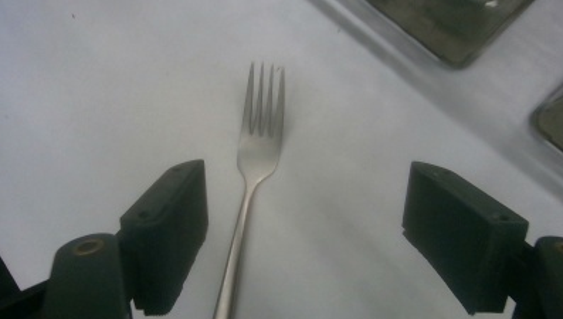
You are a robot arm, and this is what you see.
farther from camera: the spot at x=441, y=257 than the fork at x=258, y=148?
No

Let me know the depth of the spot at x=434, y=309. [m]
About 0.152 m

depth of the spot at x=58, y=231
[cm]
About 17.7 cm

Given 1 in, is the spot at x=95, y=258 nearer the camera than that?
No

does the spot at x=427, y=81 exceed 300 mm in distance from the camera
No

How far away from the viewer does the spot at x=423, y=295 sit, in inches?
About 6.1 in

